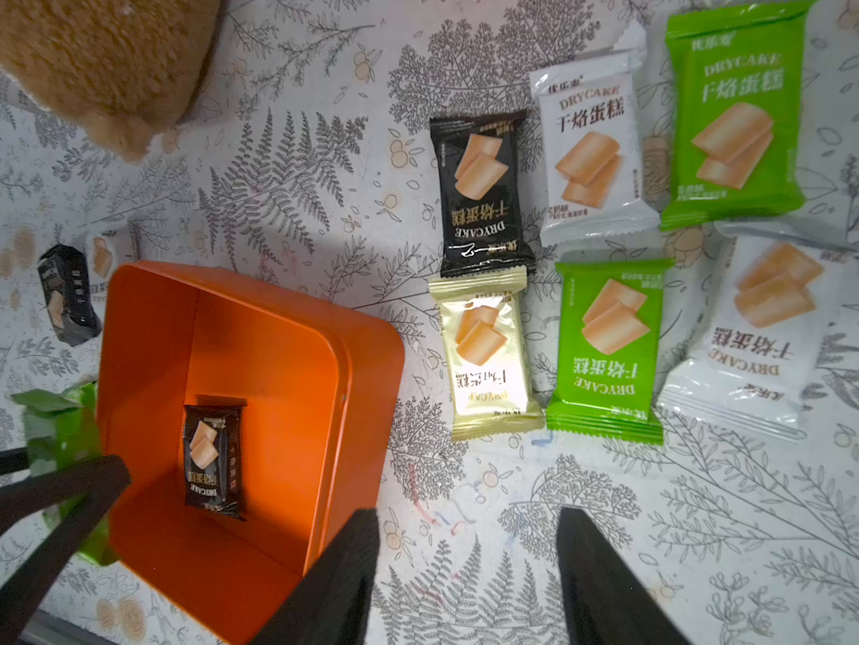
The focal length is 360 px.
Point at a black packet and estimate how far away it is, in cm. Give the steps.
Position in the image: (485, 245)
Opposite edges: (477, 117), (487, 269)
Span in pixels = √((487 − 477)² + (269 − 117)²) = 152 px
Physical span ≈ 7.8 cm
Depth = focal length × physical span / span in pixels = 360 × 7.8 / 152 = 18.5 cm
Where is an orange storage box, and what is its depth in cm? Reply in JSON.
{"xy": [205, 332], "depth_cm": 27.9}
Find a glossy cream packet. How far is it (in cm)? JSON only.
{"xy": [478, 301], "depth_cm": 18.7}
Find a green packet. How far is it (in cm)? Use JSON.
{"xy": [735, 48], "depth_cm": 15.0}
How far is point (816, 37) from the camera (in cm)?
15.3
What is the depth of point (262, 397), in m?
0.264
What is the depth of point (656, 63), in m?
0.173
